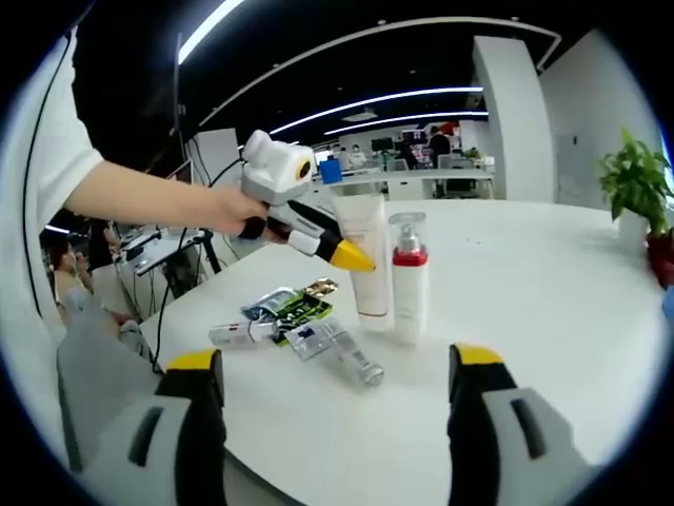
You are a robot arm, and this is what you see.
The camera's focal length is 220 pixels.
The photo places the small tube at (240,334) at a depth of 0.306 meters.
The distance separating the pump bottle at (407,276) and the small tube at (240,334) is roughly 0.259 meters.
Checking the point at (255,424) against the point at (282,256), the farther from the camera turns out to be the point at (282,256).
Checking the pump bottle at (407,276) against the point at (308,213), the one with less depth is the pump bottle at (407,276).
